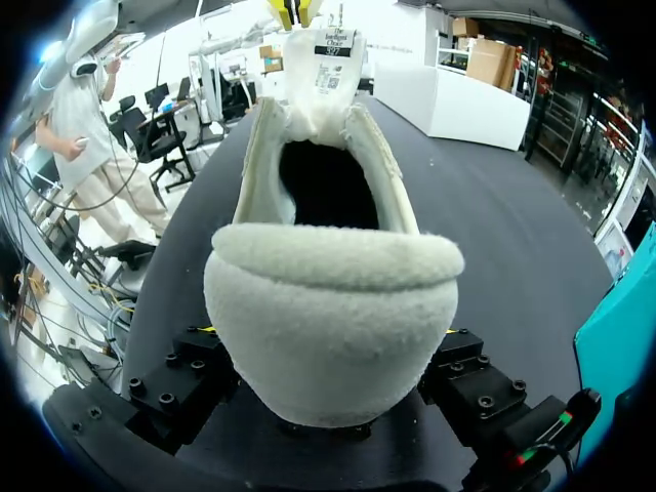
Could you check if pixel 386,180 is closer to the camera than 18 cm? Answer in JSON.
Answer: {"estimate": true}
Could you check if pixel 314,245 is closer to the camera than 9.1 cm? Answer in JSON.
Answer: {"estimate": true}
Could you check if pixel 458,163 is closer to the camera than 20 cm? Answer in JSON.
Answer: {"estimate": false}
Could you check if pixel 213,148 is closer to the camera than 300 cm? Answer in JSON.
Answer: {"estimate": true}
